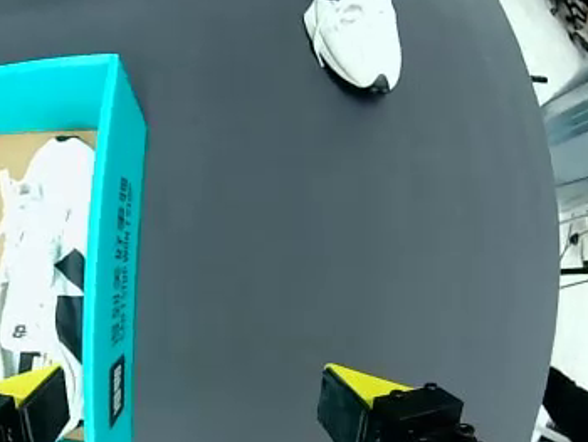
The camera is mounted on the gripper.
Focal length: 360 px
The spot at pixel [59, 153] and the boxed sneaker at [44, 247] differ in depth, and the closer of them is the boxed sneaker at [44, 247].
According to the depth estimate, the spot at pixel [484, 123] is 47.6 centimetres from the camera.
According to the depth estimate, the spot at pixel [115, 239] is 24.0 centimetres from the camera.
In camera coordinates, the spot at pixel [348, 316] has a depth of 38.0 centimetres.
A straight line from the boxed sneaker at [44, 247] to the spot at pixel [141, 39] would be 28.4 centimetres long.
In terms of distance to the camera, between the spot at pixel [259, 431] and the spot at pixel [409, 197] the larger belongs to the spot at pixel [409, 197].
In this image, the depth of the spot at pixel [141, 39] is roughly 36.4 centimetres.
